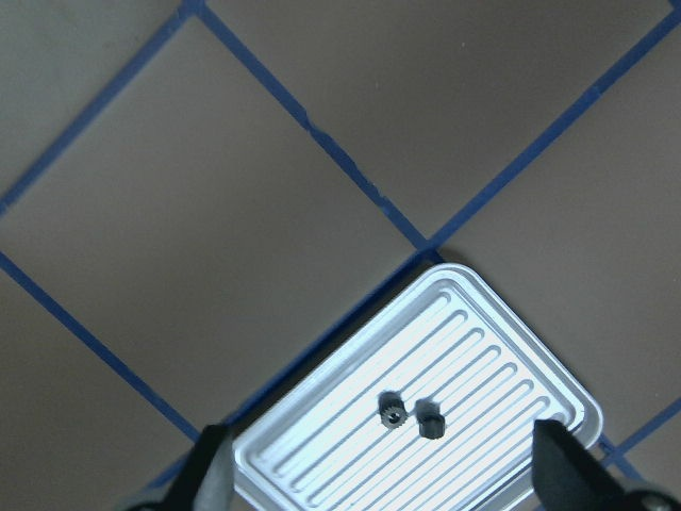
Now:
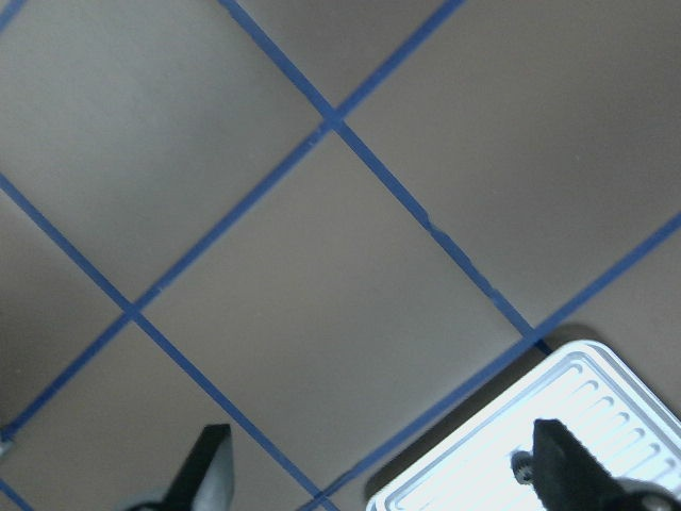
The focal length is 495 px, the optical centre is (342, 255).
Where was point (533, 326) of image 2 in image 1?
[426, 236]
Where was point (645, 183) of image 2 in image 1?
[537, 73]
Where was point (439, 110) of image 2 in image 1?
out of view
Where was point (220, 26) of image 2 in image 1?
out of view
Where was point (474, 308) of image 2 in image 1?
[362, 219]
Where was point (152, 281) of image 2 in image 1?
out of view
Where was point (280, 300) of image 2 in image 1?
[146, 216]
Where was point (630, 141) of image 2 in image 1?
[519, 25]
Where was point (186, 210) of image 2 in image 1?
[32, 112]
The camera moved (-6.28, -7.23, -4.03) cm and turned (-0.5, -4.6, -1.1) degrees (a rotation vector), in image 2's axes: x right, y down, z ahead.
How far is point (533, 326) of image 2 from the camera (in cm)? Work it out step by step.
Match in image 1: (426, 236)
Lens distortion: small
With the camera's turn undone = (426, 236) rotated by (0.5, 4.6, 1.1) degrees = (468, 233)
Disparity in y = 233 - 326 = -93 px
Pixels from centre = 233 - 255 = -22 px
Depth = (focal length * move down - pixels from centre * move ahead) / disparity = (495 * (-7.23) - (-22) * (-4.03)) / (-93) = (-3578.85 - 88.66) / (-93) = -3667.51 / (-93) = 39.4 cm
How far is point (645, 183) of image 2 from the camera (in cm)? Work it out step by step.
Match in image 1: (537, 73)
Lens distortion: small
With the camera's turn undone = (537, 73) rotated by (0.5, 4.6, 1.1) degrees = (589, 66)
Disparity in y = 66 - 183 = -117 px
Pixels from centre = 66 - 255 = -189 px
Depth = (focal length * move down - pixels from centre * move ahead) / disparity = (495 * (-7.23) - (-189) * (-4.03)) / (-117) = (-3578.85 - 761.67) / (-117) = -4340.52 / (-117) = 37.1 cm
